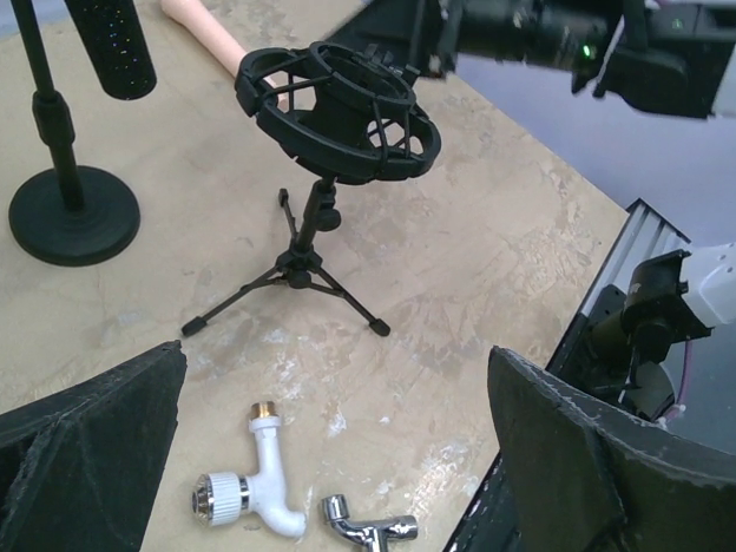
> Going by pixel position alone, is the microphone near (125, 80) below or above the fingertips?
above
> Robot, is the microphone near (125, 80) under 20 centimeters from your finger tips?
no
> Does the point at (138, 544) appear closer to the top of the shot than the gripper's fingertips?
no
